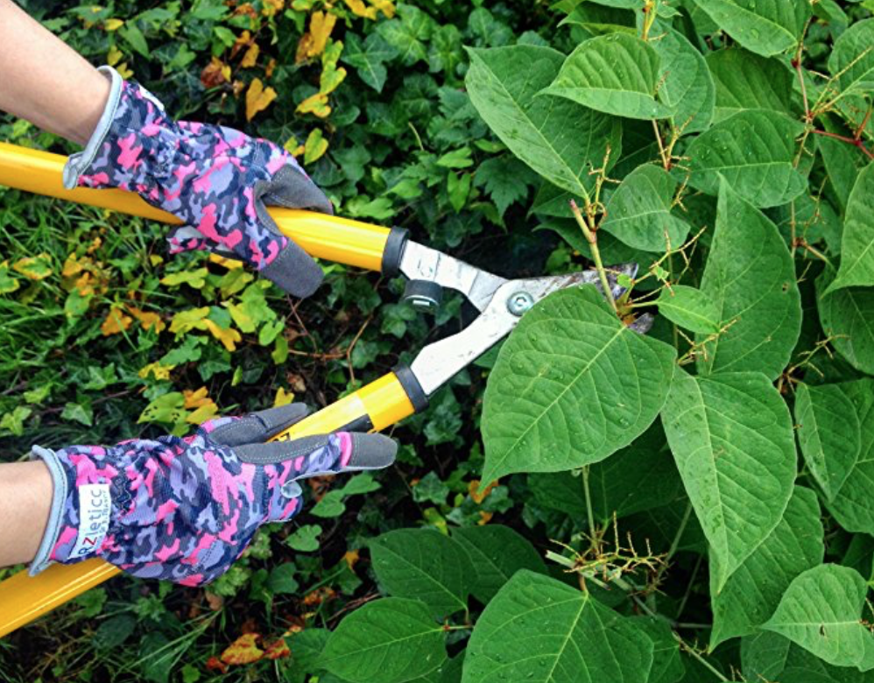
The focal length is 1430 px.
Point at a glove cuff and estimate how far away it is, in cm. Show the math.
Location: (74, 509)
Endpoints: (69, 563), (77, 449)
Size in the image = √((77 − 69)² + (563 − 449)²) = 114 px
Real size ≈ 7.5 cm
Depth = focal length × real size / size in the image = 1430 × 7.5 / 114 = 94.1 cm
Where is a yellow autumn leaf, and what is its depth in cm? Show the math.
Location: (315, 36)
Endpoints: (299, 63), (328, 13)
Size in the image = √((328 − 299)² + (63 − 13)²) = 58 px
Real size ≈ 5.3 cm
Depth = focal length × real size / size in the image = 1430 × 5.3 / 58 = 130.7 cm
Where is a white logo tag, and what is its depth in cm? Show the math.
Location: (92, 518)
Endpoints: (85, 556), (99, 484)
Size in the image = √((99 − 85)² + (556 − 484)²) = 73 px
Real size ≈ 4.8 cm
Depth = focal length × real size / size in the image = 1430 × 4.8 / 73 = 94.0 cm
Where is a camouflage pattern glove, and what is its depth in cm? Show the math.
Location: (188, 493)
Endpoints: (46, 530), (393, 443)
Size in the image = √((393 − 46)² + (530 − 443)²) = 358 px
Real size ≈ 24.6 cm
Depth = focal length × real size / size in the image = 1430 × 24.6 / 358 = 98.3 cm
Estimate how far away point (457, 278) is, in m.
1.032
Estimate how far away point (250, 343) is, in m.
1.320
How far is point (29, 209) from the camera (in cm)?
135.6
